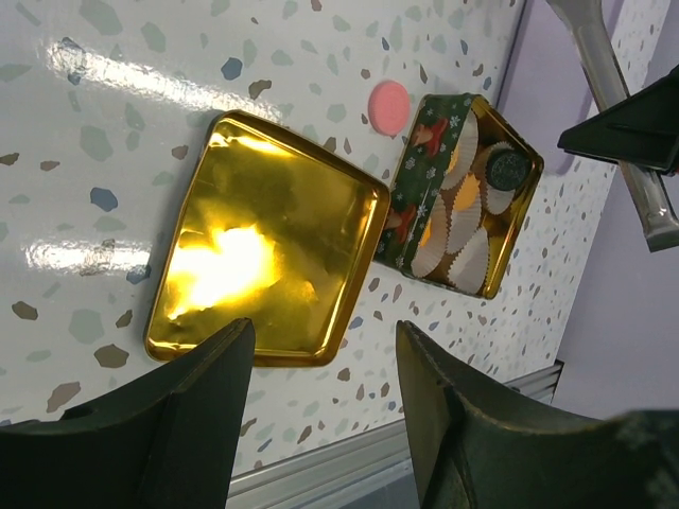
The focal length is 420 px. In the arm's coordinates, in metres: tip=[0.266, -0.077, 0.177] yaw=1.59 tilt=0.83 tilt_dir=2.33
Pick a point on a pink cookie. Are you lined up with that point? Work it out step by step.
Pink cookie: at (389, 103)
Going straight down, the gripper lands at: (174, 233)
Gap right in the picture ≈ 0.190 m
Gap up in the picture ≈ 0.085 m
Picture right, in the arm's axes = (cos(yaw), sin(yaw)) = (cos(1.59), sin(1.59)) = (-0.019, 1.000)
Picture up, in the arm's axes = (-sin(yaw), cos(yaw)) = (-1.000, -0.019)
Move = gap right * picture right + gap up * picture up = 0.190 * (-0.019, 1.000) + 0.085 * (-1.000, -0.019) = (-0.089, 0.188) m
Goal = tip + move = (0.266, -0.077) + (-0.089, 0.188) = (0.177, 0.111) m
Distance to move = sqrt((-0.089)^2 + 0.188^2) = 0.208 m
Lined up (within 0.02 m)? 0.208 >= 0.02, so no
